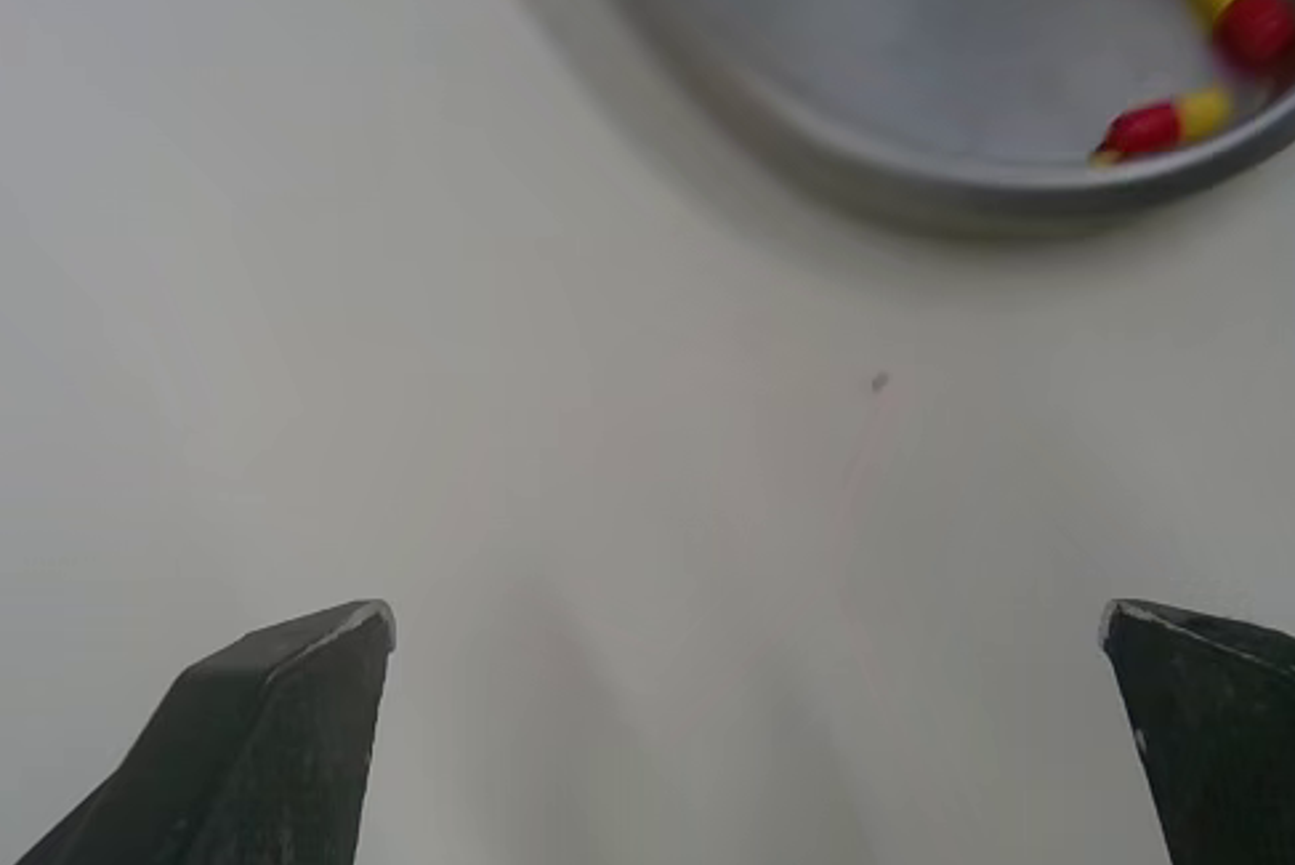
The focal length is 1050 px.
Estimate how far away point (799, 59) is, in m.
0.180
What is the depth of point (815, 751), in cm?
15.8
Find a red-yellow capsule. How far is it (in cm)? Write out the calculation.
Position in the image: (1166, 123)
Edge pixels: (1102, 141), (1231, 107)
Span in the image = sqrt((1231 - 1102)**2 + (141 - 107)**2) = 133 px
Actual span ~ 2.1 cm
Distance from the camera = focal length * actual span / span in the image = 1050 * 2.1 / 133 = 16.6 cm
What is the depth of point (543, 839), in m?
0.154
